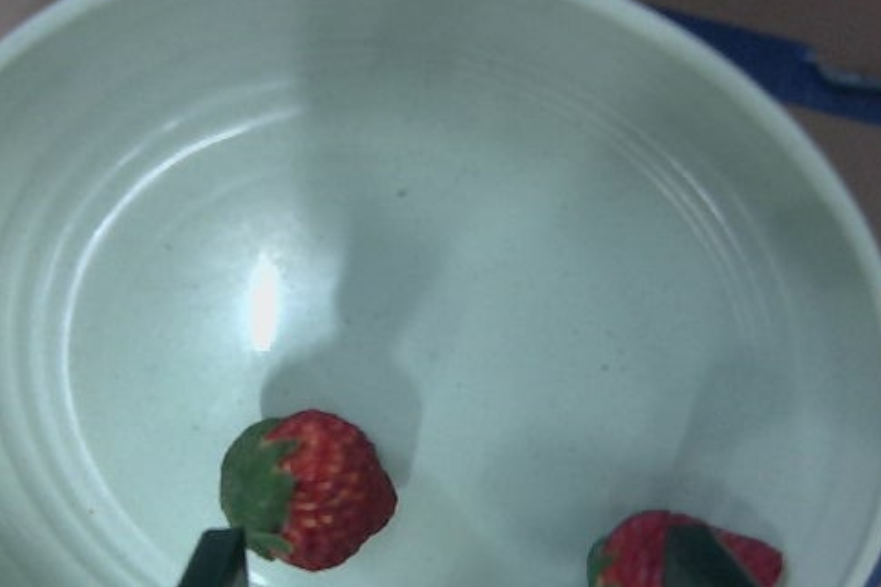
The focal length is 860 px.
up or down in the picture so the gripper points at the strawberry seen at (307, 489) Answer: Up from the camera's view.
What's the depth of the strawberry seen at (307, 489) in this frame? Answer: Its depth is about 16.0 centimetres.
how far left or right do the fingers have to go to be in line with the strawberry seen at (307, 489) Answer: 2.7 centimetres to the left, approximately.
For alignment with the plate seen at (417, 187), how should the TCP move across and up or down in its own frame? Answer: The gripper should go 0.7 centimetres to the left and 6.8 centimetres up.
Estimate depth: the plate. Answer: Estimated at 15.2 centimetres.
